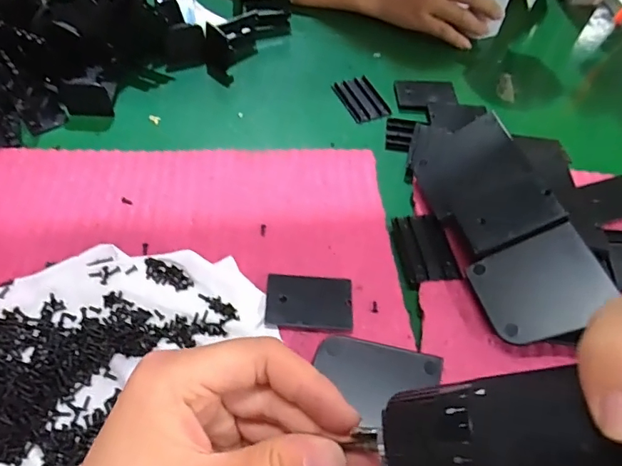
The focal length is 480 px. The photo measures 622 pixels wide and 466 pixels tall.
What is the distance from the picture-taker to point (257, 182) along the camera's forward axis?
1.206ft

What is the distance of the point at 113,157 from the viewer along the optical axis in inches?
14.64

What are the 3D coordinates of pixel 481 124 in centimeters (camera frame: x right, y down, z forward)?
(14.5, -9.3, 41.5)

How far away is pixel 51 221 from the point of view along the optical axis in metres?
0.334

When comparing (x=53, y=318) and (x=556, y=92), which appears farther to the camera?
(x=556, y=92)

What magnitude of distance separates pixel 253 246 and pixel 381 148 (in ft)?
0.500

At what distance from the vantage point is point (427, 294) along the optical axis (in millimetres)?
324

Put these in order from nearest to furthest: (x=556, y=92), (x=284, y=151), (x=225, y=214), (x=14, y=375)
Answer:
1. (x=14, y=375)
2. (x=225, y=214)
3. (x=284, y=151)
4. (x=556, y=92)

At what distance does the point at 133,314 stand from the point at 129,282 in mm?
24

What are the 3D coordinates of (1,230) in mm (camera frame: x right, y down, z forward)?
(-220, -2, 326)

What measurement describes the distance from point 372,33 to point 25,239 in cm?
39.1

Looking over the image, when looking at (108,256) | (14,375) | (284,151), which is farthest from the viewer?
(284,151)

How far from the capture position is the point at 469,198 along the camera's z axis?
33.7 cm

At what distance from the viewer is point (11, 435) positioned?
0.802 feet

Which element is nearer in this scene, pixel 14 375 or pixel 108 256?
pixel 14 375

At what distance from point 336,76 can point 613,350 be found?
0.394m

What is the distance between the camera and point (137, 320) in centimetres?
29.2

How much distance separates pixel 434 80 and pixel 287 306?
28.3 centimetres

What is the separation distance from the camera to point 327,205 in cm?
35.9

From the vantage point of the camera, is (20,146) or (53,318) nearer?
(53,318)

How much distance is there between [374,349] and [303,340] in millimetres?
48

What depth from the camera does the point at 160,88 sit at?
1.428 ft

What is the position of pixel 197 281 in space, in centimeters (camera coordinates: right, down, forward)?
(-7.5, 3.2, 31.2)
